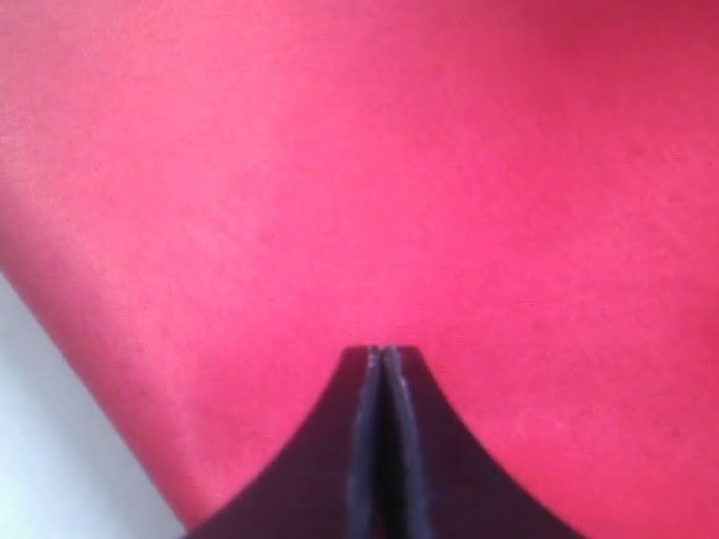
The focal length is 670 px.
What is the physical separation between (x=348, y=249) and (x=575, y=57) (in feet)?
0.232

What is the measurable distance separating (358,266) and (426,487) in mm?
76

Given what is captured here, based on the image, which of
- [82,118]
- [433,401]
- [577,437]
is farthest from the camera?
[82,118]

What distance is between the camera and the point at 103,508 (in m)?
0.140

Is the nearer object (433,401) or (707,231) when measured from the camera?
(433,401)

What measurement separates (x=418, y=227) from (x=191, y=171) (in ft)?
0.176

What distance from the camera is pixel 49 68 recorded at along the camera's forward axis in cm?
15.9

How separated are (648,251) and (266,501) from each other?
0.348ft

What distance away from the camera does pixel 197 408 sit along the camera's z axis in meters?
0.141

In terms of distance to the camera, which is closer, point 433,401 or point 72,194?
point 433,401

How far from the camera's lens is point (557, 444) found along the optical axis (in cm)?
13.6

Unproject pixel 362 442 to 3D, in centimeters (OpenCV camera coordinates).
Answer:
(0.0, 2.1, 8.6)

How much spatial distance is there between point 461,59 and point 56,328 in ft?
0.359

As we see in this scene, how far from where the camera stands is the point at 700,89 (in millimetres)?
152

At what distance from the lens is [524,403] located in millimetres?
139

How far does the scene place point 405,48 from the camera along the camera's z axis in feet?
0.520

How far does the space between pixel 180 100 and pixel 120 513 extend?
0.090 m

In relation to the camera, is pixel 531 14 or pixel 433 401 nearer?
pixel 433 401

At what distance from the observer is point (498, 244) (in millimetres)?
147

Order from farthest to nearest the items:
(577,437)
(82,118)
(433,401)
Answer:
(82,118), (577,437), (433,401)

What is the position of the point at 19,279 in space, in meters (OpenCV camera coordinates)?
(-0.075, 0.002, 0.152)

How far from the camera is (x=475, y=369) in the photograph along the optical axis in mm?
141

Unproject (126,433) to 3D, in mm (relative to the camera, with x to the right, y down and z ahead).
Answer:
(-47, 33, 142)
